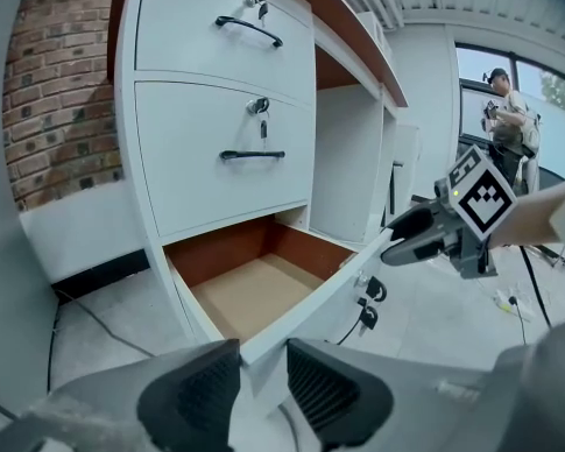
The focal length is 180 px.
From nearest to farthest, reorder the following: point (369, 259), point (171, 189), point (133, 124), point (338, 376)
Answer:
point (338, 376), point (133, 124), point (171, 189), point (369, 259)

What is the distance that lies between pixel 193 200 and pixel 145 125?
10.1 centimetres

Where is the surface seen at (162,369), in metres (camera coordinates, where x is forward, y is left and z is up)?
(0.049, 0.050, -0.061)

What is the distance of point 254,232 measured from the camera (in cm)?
41.9

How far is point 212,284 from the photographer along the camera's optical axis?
338 millimetres

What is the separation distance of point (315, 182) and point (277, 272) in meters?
0.645

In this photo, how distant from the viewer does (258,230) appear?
1.399 ft

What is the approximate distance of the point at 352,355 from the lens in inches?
2.92

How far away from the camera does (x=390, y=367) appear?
0.057 metres

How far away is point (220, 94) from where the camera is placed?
0.616ft

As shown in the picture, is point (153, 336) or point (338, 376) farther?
point (153, 336)

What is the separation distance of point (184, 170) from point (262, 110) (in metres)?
0.124

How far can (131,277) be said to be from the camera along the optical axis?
486 mm

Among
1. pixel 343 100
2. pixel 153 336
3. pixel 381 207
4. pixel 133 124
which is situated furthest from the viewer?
pixel 381 207

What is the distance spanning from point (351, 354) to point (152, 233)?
21.5 cm

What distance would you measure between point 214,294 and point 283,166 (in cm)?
27.3

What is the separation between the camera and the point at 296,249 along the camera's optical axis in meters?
0.414

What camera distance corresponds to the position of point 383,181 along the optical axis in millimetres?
960

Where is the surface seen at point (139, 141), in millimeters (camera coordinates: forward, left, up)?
(138, 140, 92)

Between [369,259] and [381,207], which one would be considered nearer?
[369,259]

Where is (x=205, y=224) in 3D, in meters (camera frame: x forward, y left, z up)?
(0.219, 0.101, 0.004)

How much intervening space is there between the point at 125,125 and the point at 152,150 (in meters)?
0.038

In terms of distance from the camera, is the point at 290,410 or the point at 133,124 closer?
the point at 133,124
